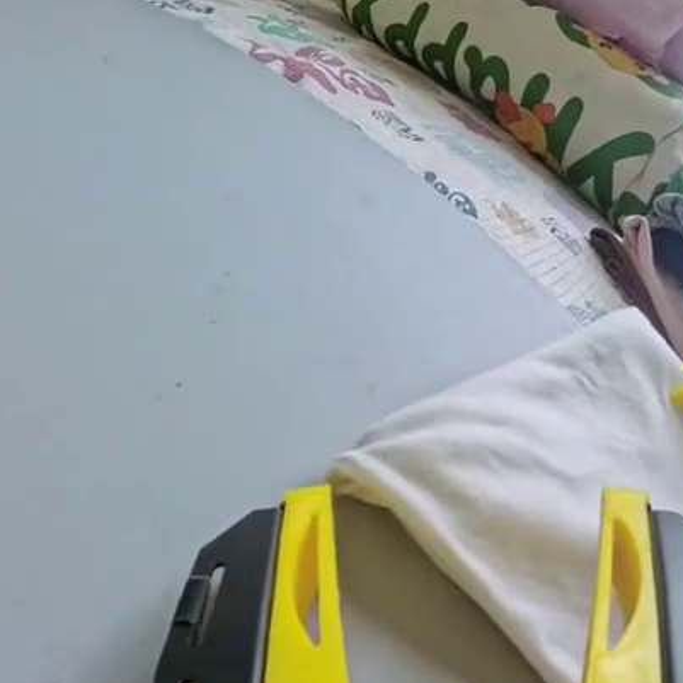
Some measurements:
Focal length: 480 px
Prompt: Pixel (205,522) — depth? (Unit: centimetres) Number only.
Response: 18.4

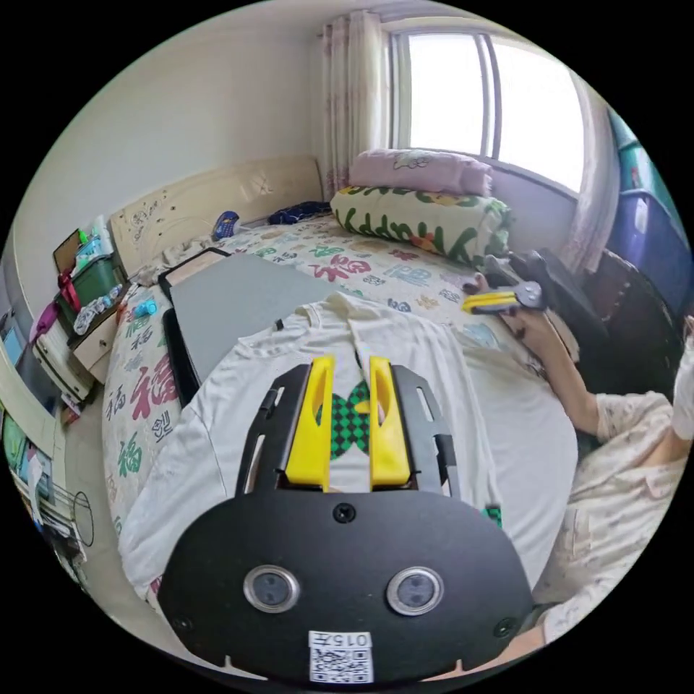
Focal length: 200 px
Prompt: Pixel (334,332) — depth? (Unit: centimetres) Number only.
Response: 52.3

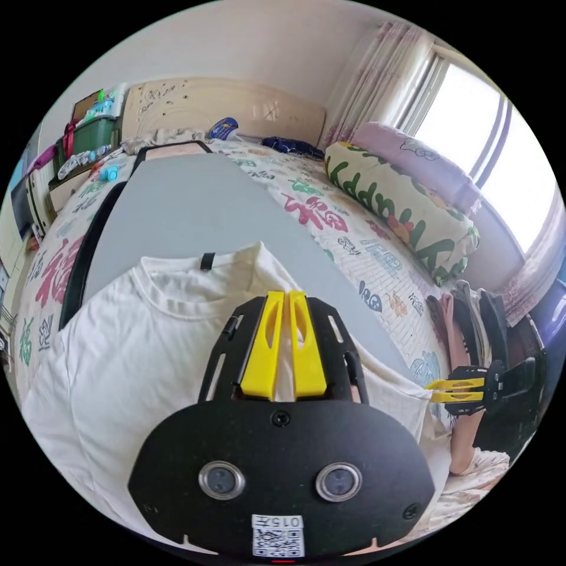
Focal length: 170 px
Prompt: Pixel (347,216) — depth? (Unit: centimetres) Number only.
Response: 65.3

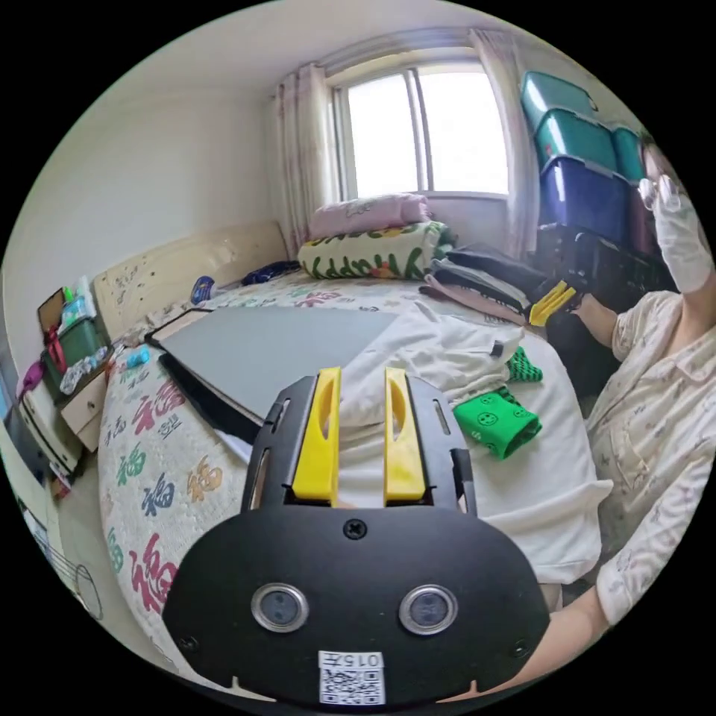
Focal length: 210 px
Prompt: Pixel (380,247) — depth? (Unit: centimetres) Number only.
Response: 117.9

